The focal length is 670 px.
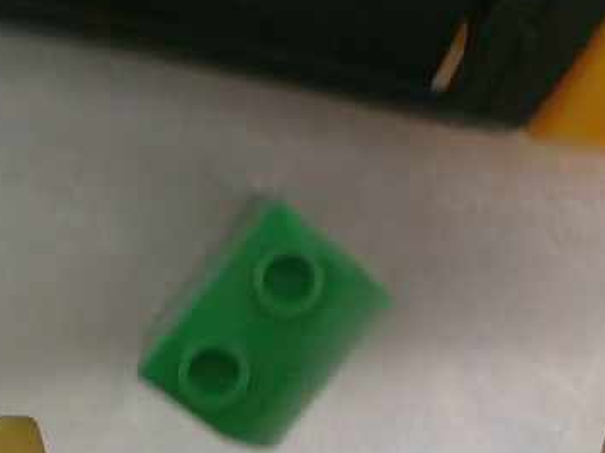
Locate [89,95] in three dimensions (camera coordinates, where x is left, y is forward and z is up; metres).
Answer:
(0.037, 0.116, 0.023)

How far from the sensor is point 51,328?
0.389ft

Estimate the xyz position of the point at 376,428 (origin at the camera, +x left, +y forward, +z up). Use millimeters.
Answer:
(-14, 130, -39)

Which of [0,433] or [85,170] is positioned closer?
[0,433]

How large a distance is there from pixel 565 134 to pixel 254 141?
53 mm

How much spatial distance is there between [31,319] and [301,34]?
0.070 m

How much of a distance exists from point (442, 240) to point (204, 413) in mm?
59

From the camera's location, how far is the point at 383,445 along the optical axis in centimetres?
13.0

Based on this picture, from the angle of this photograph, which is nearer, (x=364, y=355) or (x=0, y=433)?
(x=0, y=433)

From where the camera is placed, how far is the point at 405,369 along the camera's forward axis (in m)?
0.130

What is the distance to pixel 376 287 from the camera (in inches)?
3.94

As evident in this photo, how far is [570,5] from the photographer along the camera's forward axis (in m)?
0.079

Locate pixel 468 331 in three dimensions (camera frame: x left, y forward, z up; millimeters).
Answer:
(-33, 131, -21)

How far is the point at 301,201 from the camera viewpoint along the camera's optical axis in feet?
0.406

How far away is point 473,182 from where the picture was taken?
5.07 inches

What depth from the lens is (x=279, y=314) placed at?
9.3 cm

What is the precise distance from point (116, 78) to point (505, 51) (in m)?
0.067

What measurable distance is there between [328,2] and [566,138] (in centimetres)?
4.2

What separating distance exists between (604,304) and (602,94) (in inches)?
2.39

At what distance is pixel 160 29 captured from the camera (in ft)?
0.281
